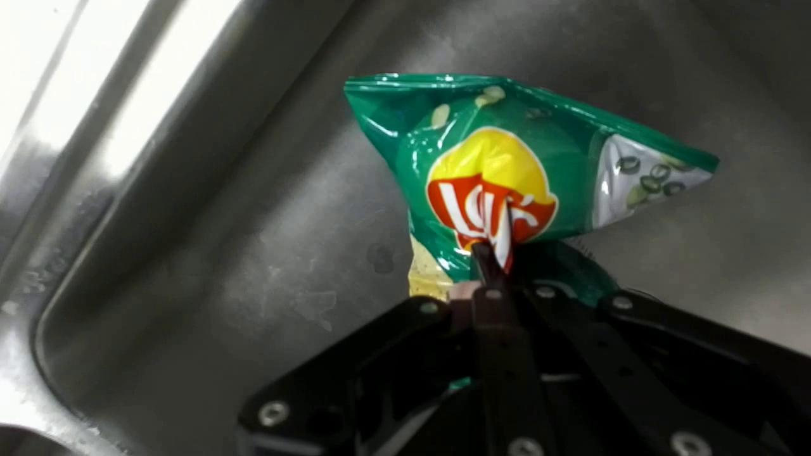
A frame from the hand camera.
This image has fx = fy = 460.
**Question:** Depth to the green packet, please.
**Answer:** 0.139 metres.

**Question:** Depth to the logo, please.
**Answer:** 0.143 metres.

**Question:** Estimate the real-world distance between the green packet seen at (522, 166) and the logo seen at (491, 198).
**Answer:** 0.013 metres.

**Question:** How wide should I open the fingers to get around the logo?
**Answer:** 0.035 metres.

